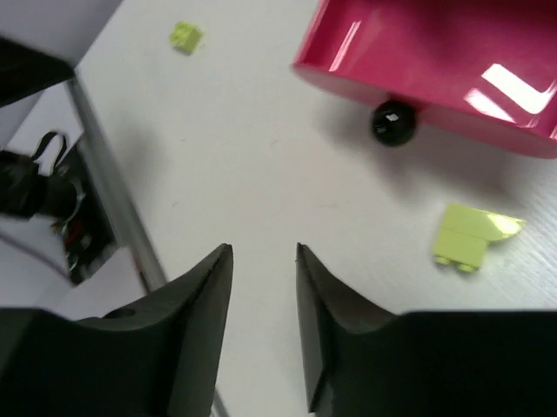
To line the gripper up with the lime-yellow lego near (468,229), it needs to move 134 millimeters to the right.
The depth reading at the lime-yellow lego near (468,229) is 228 millimeters.
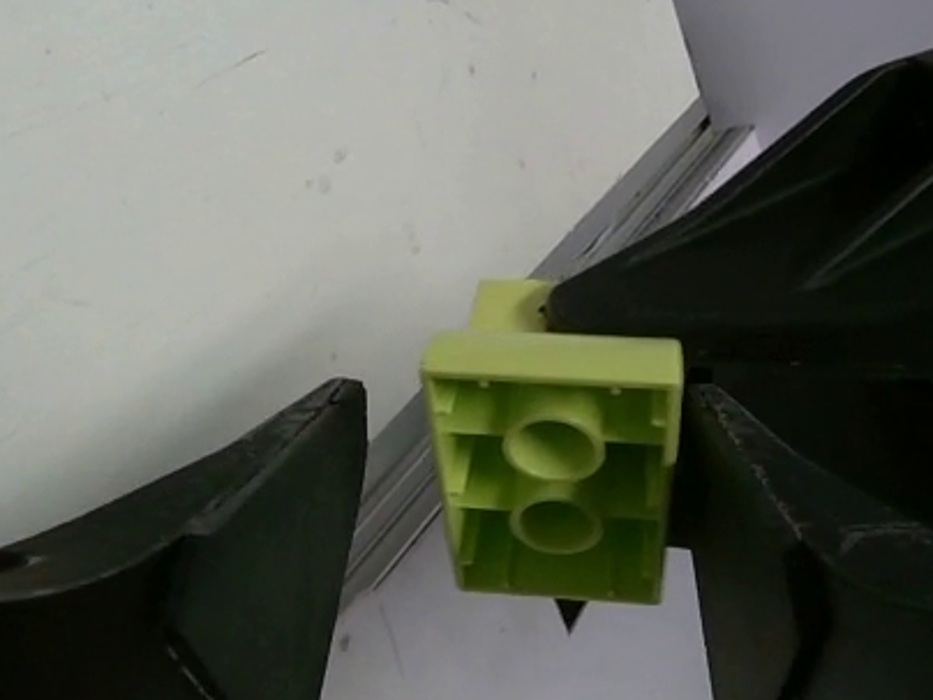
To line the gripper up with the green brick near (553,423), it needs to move 5 millimeters to the right.
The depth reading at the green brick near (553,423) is 122 millimeters.
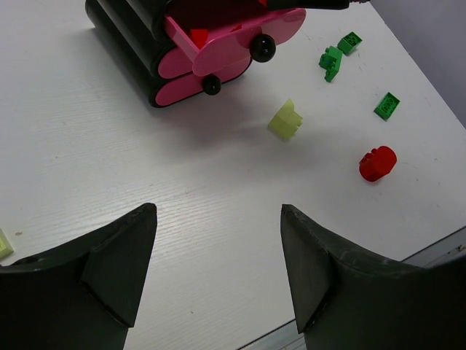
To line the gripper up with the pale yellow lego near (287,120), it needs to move 98 millimeters to the right.
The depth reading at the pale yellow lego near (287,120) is 456 millimeters.
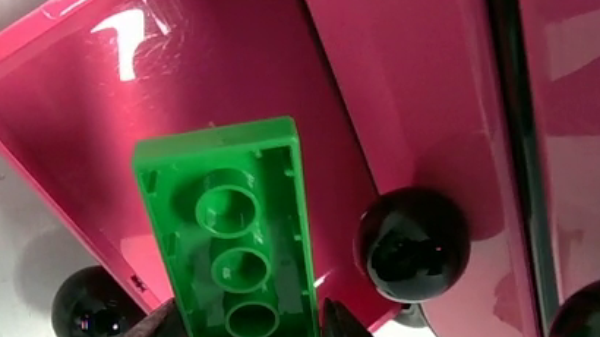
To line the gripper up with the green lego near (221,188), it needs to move 4 millimeters to the left.
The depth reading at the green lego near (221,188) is 108 millimeters.
